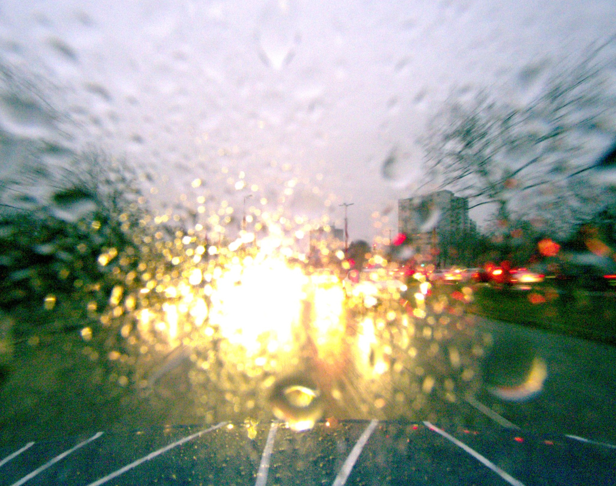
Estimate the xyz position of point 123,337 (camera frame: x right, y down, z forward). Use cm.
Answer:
(-503, 253, 722)

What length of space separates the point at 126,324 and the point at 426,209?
657 inches

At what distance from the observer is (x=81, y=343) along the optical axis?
6422 millimetres

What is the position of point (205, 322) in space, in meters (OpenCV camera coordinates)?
(-3.51, 2.67, 9.33)

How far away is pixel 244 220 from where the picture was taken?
42.9 meters

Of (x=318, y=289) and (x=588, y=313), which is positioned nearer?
(x=588, y=313)

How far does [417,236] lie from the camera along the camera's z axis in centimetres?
6077

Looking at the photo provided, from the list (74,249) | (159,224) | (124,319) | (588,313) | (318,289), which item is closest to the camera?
(124,319)

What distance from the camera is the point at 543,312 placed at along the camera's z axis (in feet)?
36.3

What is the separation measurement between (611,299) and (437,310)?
287 inches

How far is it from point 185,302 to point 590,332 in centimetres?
1556

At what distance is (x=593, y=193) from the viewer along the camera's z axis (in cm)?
3337

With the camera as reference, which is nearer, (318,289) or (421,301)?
(421,301)

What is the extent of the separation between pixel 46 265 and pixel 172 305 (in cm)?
794

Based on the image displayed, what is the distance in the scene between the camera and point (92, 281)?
1838 cm

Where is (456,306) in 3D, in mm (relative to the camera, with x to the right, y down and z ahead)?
(5166, 2319, 10899)

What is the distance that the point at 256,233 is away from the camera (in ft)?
216

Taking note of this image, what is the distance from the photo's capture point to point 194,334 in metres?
7.44

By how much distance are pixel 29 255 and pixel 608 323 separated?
909 inches

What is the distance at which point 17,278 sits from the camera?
13.2 meters

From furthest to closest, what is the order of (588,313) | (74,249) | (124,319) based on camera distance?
(74,249) > (588,313) > (124,319)

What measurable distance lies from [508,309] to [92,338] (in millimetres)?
13765
